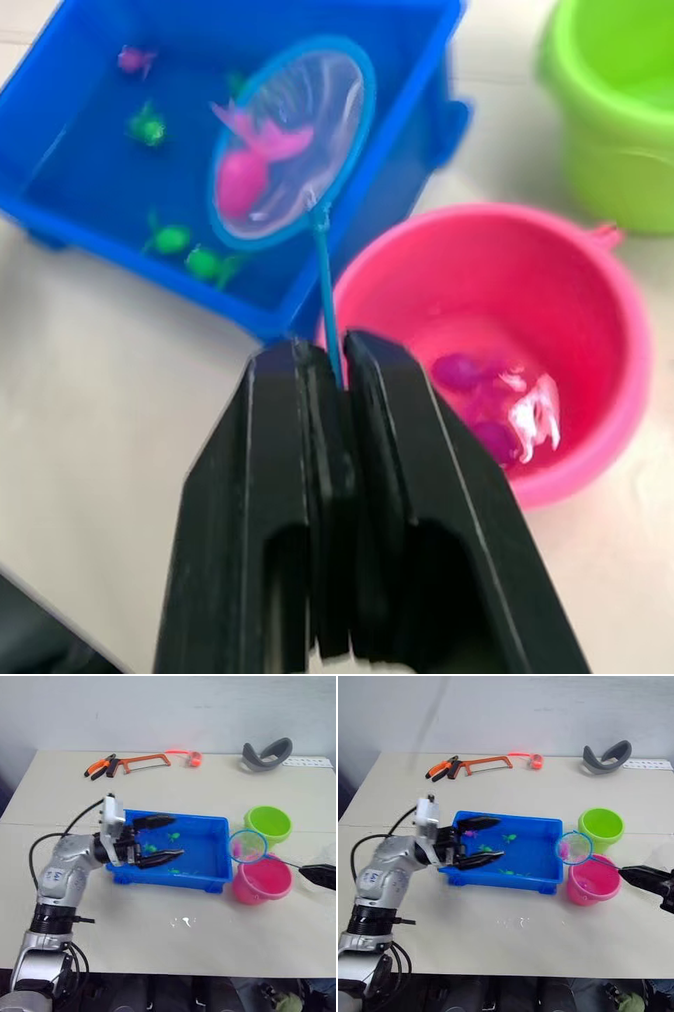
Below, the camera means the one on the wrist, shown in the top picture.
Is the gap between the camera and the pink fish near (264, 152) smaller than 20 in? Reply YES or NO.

YES

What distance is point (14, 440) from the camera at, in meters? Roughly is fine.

0.37 m

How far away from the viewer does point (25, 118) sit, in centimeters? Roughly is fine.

38 cm

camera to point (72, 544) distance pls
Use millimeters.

326 mm

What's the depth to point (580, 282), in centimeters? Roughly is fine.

22 cm

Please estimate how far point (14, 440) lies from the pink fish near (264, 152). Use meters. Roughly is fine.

0.30 m

